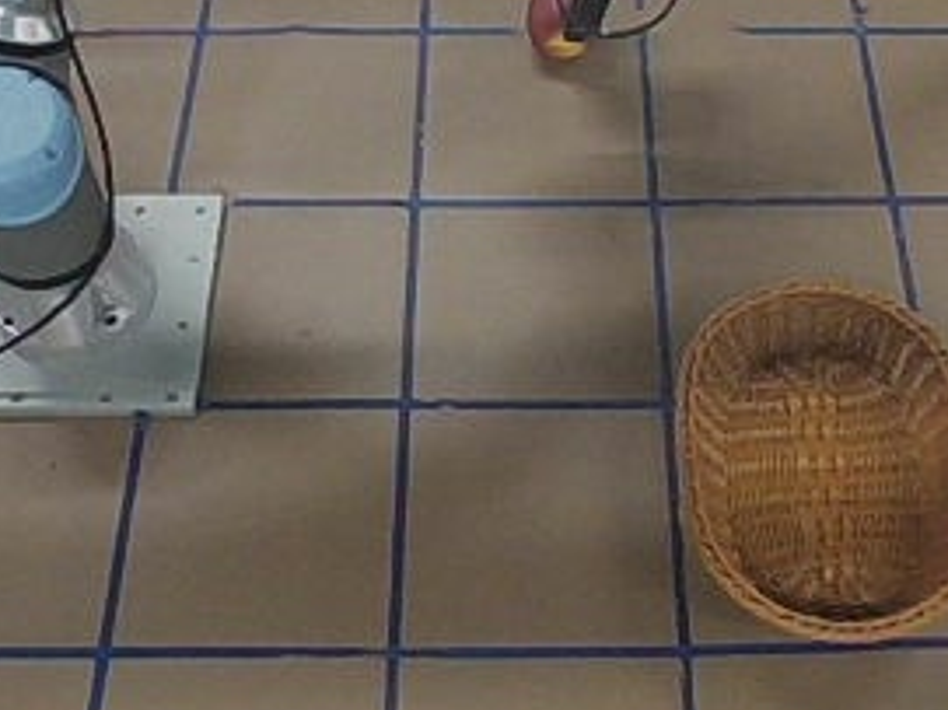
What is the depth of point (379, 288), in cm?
124.7
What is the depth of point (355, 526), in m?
1.12
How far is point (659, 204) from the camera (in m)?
1.30
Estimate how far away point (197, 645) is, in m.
1.06
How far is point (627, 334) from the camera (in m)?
1.22
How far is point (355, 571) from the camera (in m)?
1.10
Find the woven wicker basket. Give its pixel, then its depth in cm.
(834, 463), 112.7 cm
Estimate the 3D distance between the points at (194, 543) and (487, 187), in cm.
47.0
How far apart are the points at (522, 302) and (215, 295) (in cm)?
29.4
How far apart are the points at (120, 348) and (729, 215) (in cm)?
60.2
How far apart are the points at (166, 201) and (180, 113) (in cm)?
13.0
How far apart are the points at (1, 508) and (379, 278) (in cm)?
40.4
